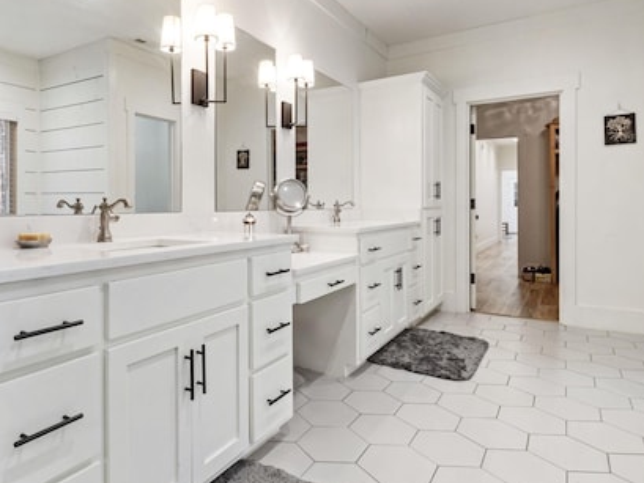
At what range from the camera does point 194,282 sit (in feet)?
4.65

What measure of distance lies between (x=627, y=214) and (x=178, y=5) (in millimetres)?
3663

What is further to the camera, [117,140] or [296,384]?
[296,384]

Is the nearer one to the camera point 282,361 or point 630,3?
point 282,361

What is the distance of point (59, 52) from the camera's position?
1.53 m

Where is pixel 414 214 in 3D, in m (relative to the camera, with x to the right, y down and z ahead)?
(0.72, -0.22, 3.80)

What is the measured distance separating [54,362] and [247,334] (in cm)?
76

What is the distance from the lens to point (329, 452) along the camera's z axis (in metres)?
1.97

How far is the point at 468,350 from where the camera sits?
10.9 feet

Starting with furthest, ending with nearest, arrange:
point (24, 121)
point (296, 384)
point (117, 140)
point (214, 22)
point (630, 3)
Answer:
point (630, 3) > point (296, 384) > point (214, 22) > point (117, 140) > point (24, 121)

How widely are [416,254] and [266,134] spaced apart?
5.29 ft

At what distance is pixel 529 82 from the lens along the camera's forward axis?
411cm

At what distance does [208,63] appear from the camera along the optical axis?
219 centimetres

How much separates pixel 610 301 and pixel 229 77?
348 centimetres

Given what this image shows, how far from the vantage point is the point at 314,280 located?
89.9 inches

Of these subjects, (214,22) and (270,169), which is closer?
(214,22)

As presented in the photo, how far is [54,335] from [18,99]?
0.91 m

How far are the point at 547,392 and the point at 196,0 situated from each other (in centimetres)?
273

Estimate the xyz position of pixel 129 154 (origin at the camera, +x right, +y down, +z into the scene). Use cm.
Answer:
(-80, -36, 182)

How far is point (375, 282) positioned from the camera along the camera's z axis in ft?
9.77

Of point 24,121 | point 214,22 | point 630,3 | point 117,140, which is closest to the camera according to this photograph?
point 24,121

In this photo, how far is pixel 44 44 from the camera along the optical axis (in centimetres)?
148

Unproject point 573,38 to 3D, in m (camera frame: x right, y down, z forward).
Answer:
(2.03, -1.67, 3.96)
